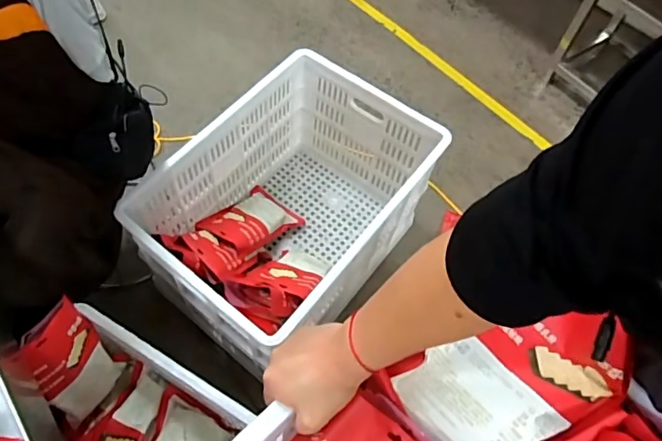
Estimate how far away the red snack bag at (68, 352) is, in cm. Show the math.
Edges: (30, 330), (102, 403)
Actual size ~ 19.1 cm
Apparent size = sqrt((102 - 30)**2 + (403 - 330)**2) = 103 px
Focal length ~ 510 px
Depth = focal length * actual size / apparent size = 510 * 19.1 / 103 = 94.6 cm
